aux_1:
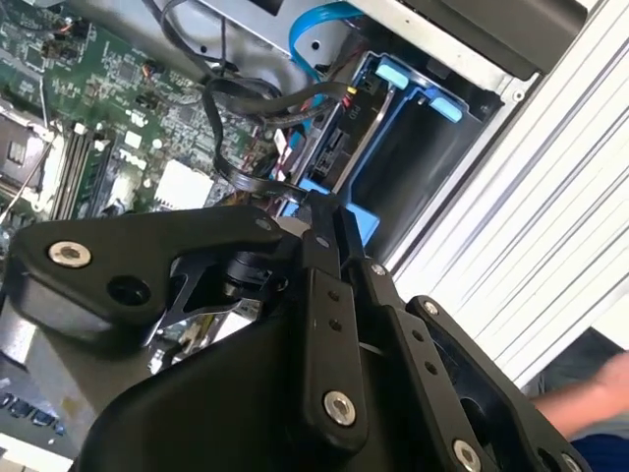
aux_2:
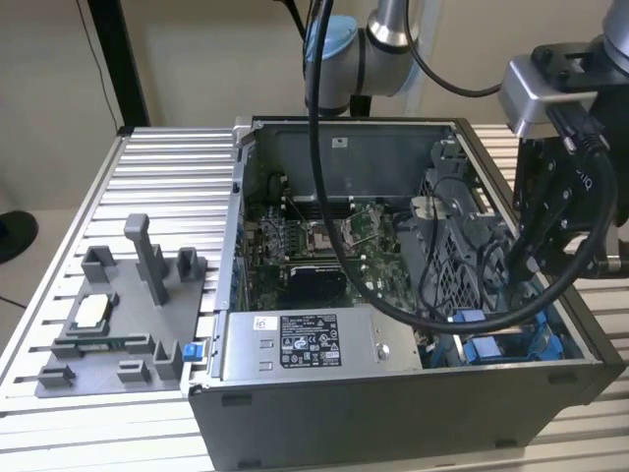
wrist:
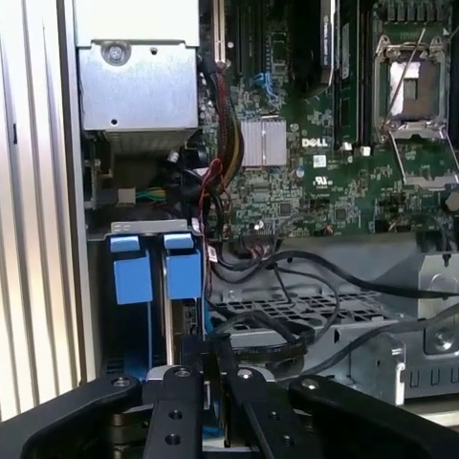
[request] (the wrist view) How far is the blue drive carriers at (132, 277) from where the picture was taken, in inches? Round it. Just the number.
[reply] 9
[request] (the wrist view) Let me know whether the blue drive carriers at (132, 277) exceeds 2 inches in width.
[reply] No.
